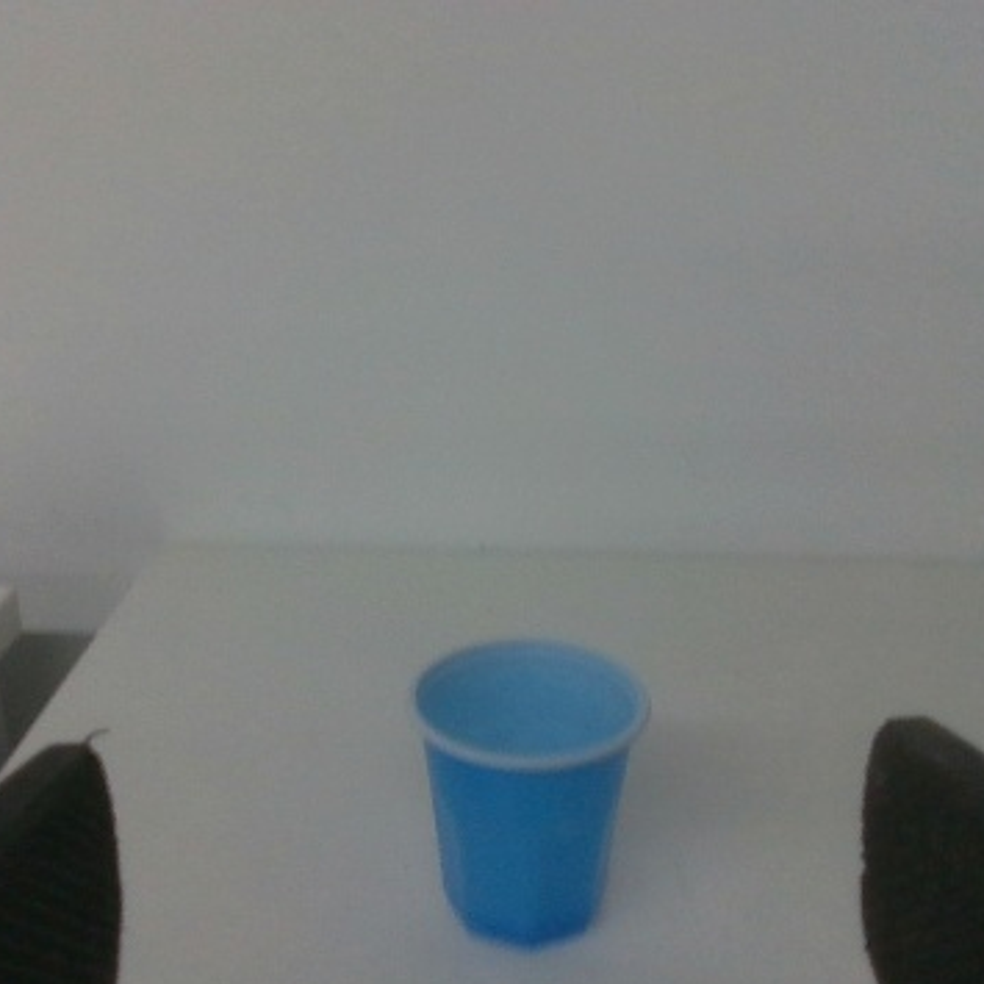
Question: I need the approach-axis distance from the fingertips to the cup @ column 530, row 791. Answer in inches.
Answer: 8 inches

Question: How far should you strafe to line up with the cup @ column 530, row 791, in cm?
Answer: 2 centimeters right

